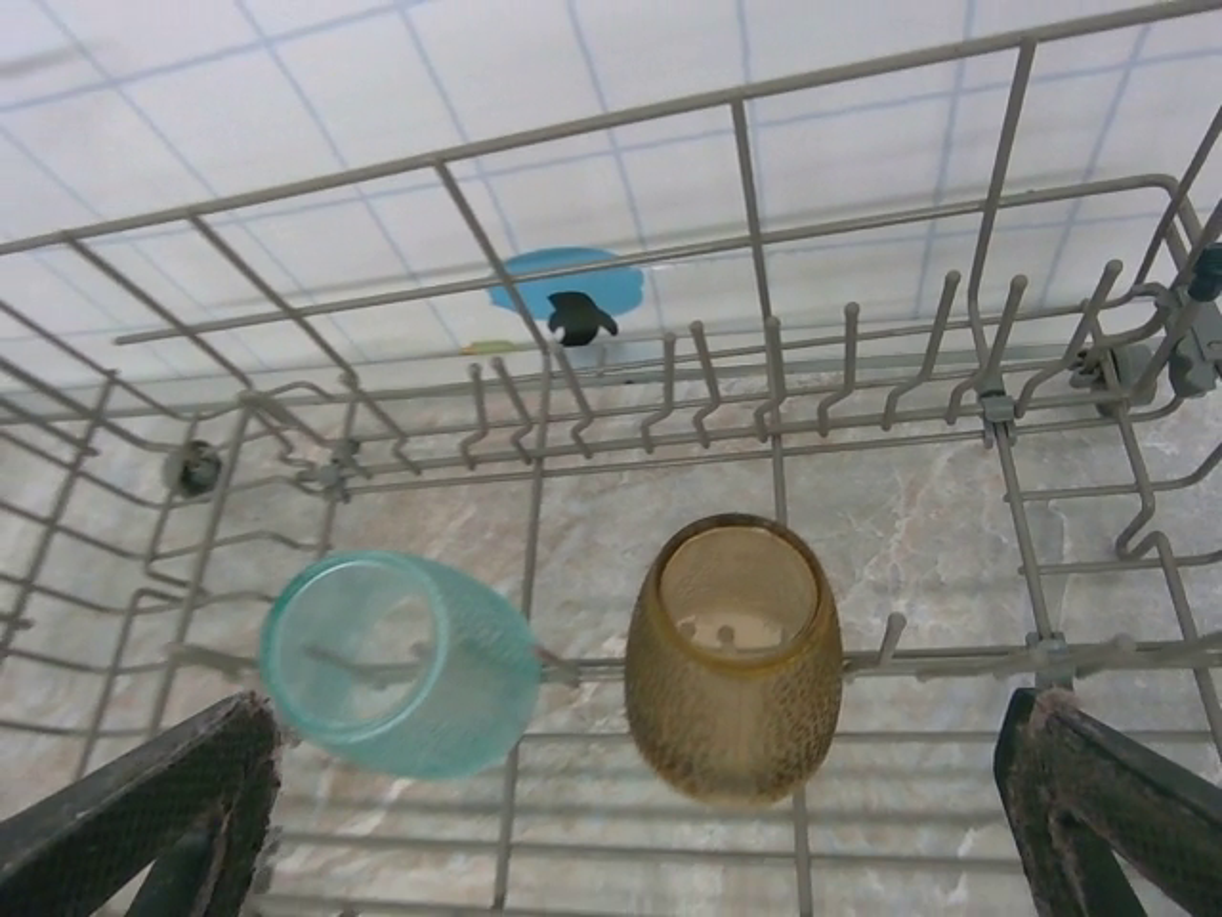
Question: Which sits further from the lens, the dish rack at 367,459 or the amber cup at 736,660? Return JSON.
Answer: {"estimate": "dish rack"}

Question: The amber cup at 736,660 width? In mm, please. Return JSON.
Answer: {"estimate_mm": 61}

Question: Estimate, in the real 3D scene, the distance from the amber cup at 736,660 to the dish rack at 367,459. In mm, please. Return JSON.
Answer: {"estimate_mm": 278}

